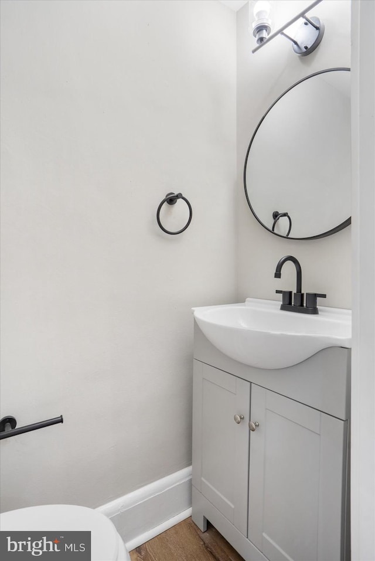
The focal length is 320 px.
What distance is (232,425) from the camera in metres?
1.16

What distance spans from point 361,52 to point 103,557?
1174 mm

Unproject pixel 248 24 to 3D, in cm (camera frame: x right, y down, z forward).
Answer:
(30, -126, 156)

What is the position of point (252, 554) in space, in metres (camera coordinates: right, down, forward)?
(0.22, 0.94, 1.09)

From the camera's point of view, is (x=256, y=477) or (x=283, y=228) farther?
(x=283, y=228)

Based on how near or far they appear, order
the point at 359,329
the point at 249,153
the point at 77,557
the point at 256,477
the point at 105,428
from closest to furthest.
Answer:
the point at 359,329 → the point at 77,557 → the point at 256,477 → the point at 105,428 → the point at 249,153

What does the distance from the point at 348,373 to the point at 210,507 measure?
2.92ft

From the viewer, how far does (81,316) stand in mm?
1195

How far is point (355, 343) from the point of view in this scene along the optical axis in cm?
61

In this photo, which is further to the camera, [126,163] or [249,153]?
[249,153]

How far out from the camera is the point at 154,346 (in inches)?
54.7

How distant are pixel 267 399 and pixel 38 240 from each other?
3.09ft

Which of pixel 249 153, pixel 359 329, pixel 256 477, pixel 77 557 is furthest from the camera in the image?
pixel 249 153

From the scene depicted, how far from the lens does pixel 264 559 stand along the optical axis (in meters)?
1.04

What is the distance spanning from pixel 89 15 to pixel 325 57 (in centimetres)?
91

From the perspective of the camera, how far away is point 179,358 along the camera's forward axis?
1.47 m

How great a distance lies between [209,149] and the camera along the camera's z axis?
154 cm

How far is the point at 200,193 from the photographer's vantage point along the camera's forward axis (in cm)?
152

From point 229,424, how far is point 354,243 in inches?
33.3

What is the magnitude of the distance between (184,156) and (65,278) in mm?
768

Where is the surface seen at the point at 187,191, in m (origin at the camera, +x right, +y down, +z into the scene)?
(0.00, -0.41, 1.48)

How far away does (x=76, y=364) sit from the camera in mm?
1189

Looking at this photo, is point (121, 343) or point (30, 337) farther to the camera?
point (121, 343)
